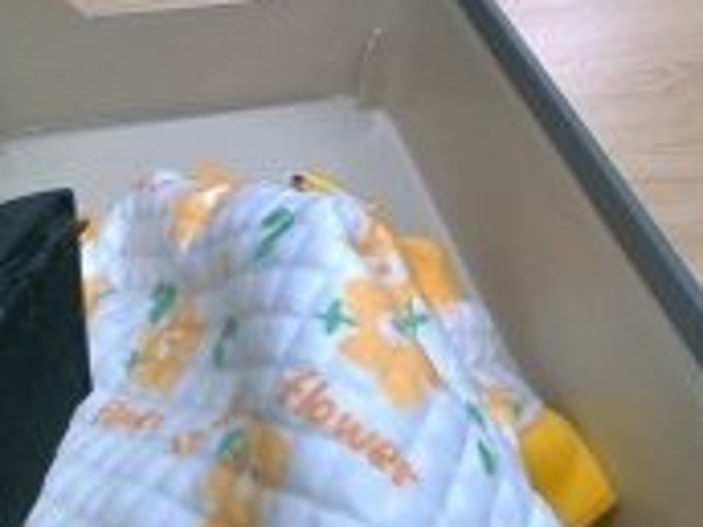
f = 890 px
Which one is more distant from the lens: the spot at <2, 100> or the spot at <63, 345>?
a: the spot at <2, 100>
b: the spot at <63, 345>

a

Which one is more distant from the lens: the spot at <161, 206> or the spot at <382, 312>?
a: the spot at <382, 312>
b: the spot at <161, 206>

b

Which one is more distant from the lens: the spot at <108, 251> or the spot at <34, 128>?
a: the spot at <34, 128>
b: the spot at <108, 251>

a

In this image, is the spot at <369, 512> over 0.08 m away from the camera?
a: No
b: Yes

b

Checking: how far is the spot at <369, 512> from the spot at <161, 206>?
a: 0.03 m
b: 0.14 m
c: 0.30 m
d: 0.06 m

b

